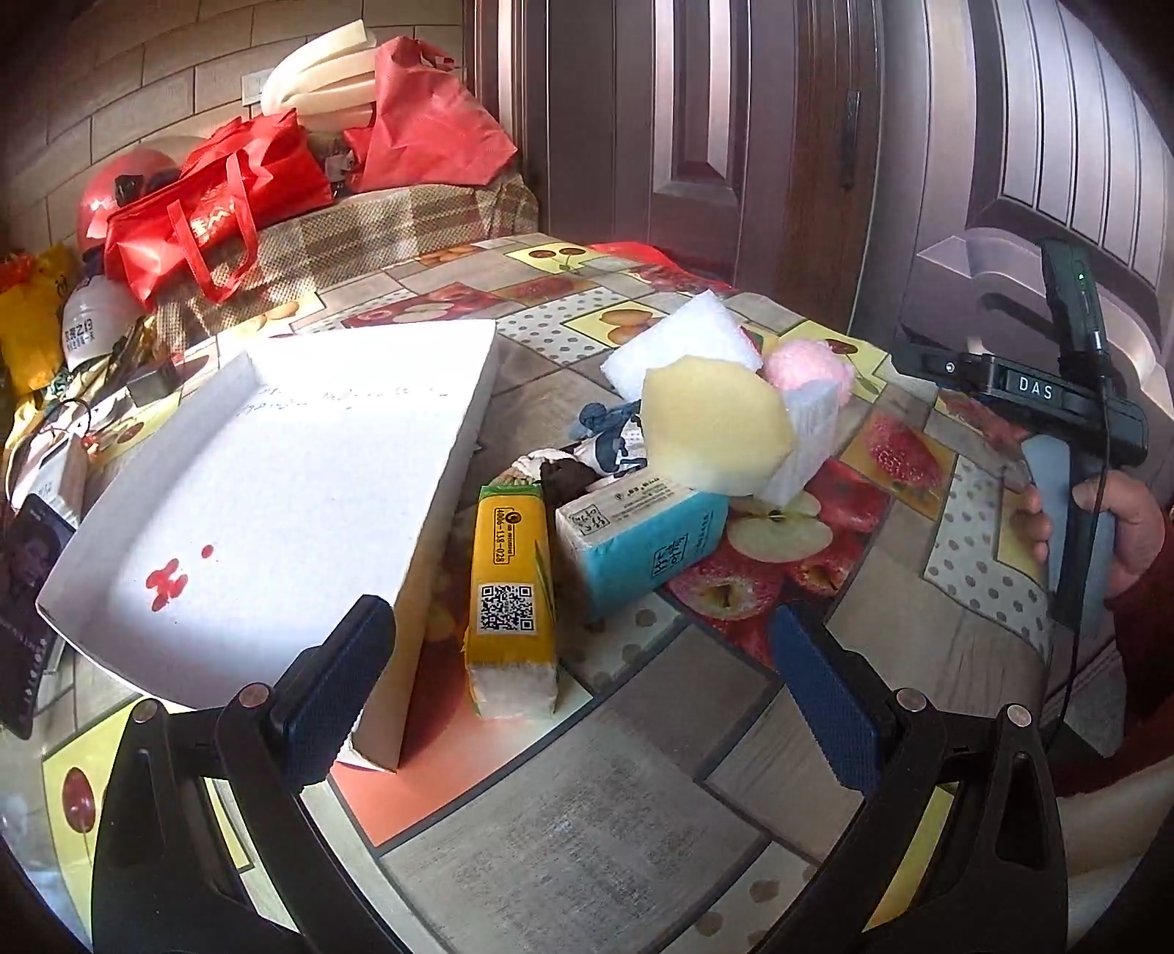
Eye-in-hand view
Need the closer of the yellow tissue pack and the white sponge at (703, 329) to the camera. Answer in a sentence.
For the yellow tissue pack versus the white sponge at (703, 329), closer to the camera is the yellow tissue pack.
Tell me the width of the yellow tissue pack in the real world. Give it in millimeters. Answer in a sentence.
The yellow tissue pack measures 25 millimetres across.
How distant is the white sponge at (703, 329) from the yellow tissue pack at (511, 660) (millimeters)? Answer in a sentence.
The vector from the yellow tissue pack at (511, 660) to the white sponge at (703, 329) has a length of 183 millimetres.
